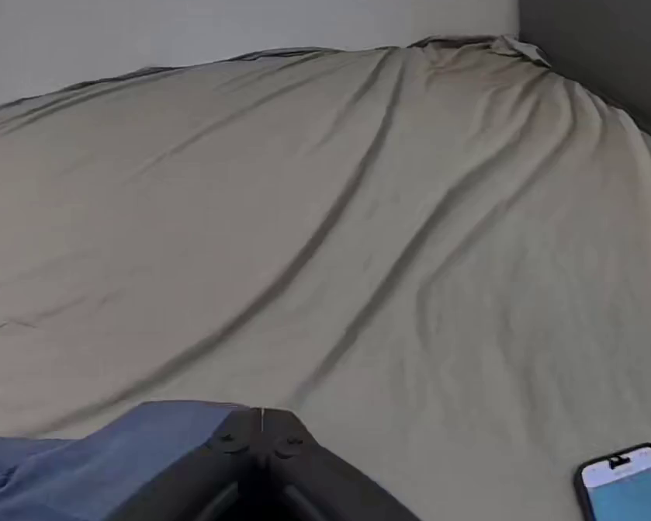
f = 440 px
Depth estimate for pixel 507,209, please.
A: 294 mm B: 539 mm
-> B
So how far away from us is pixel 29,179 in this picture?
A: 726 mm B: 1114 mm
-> A
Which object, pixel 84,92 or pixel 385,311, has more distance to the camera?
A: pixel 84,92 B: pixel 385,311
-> A
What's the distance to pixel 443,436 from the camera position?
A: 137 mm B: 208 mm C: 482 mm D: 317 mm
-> D
